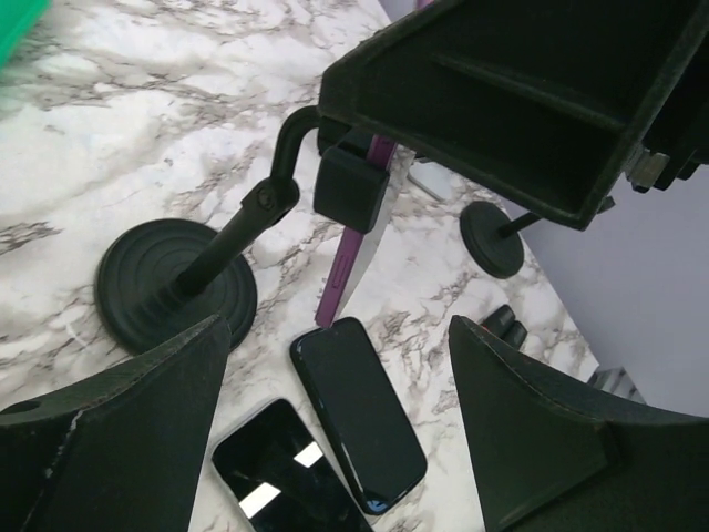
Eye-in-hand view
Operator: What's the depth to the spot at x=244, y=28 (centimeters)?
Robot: Roughly 48.1 cm.
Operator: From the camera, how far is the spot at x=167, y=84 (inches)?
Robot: Roughly 15.3 in.
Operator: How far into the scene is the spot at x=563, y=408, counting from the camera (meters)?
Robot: Roughly 0.072 m.
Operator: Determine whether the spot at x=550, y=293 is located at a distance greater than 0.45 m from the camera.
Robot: Yes.
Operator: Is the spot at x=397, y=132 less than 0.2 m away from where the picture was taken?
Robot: Yes.
